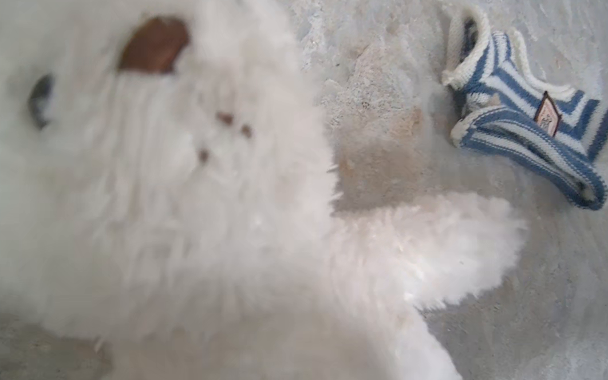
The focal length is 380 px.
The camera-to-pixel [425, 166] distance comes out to 26.9cm.
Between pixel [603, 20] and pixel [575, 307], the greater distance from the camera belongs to pixel [603, 20].
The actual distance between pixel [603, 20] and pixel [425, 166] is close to 38.0cm.
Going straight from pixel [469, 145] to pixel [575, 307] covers 16.3cm.
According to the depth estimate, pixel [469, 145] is 29.1cm from the camera.
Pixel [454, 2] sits 32.8cm from the camera.
